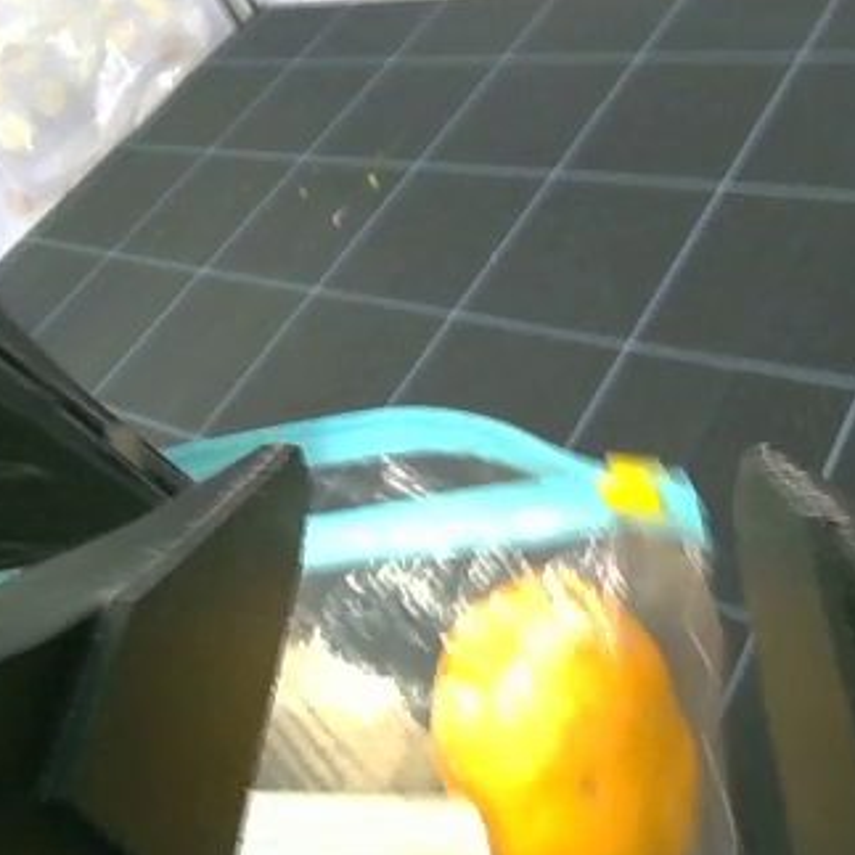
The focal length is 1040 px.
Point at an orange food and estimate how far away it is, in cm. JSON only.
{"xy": [565, 739], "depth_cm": 22.2}
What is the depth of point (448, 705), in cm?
23.3
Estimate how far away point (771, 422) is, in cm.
41.1
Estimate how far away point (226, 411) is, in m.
0.543
